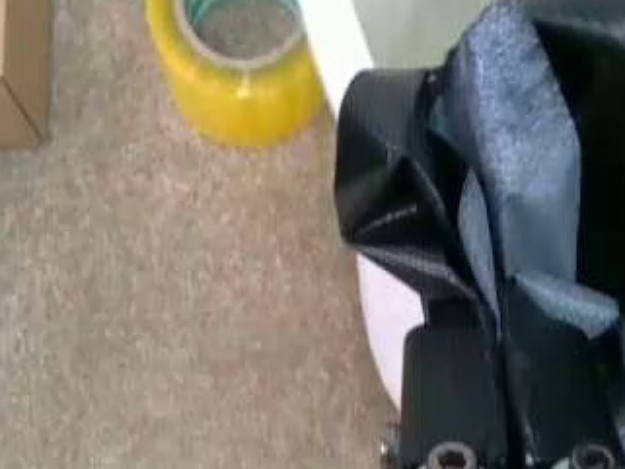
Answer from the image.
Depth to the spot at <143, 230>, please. Roughly 0.433 metres.
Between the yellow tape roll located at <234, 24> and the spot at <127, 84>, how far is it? Roughly 0.079 metres.
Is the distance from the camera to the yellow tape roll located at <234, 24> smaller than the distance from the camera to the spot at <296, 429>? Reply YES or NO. NO.
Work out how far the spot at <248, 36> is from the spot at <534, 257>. Roughly 0.382 metres.
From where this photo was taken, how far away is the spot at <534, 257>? Roughly 0.122 metres.
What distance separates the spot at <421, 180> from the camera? Roughly 0.129 metres.
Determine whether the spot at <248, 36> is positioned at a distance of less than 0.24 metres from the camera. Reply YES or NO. NO.
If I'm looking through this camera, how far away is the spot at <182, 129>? Roughly 0.456 metres.
